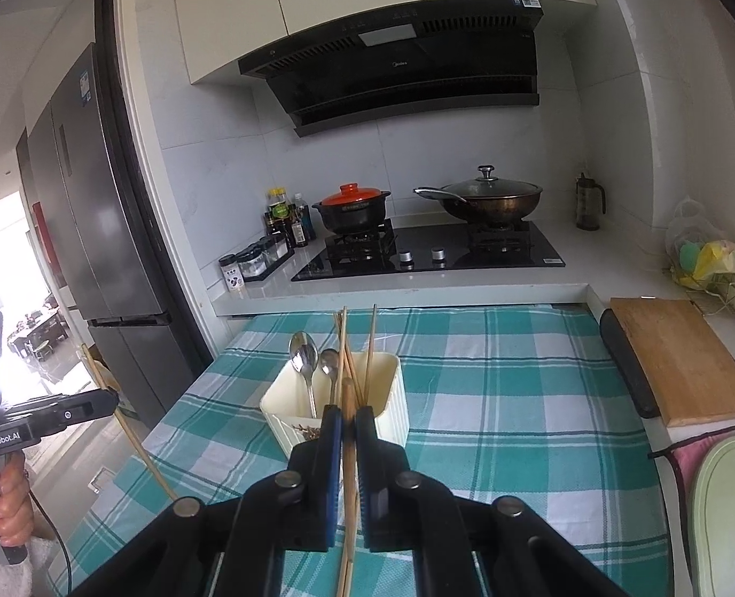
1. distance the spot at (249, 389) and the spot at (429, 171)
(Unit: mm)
975
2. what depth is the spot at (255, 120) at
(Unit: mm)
1167
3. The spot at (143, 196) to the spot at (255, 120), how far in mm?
651
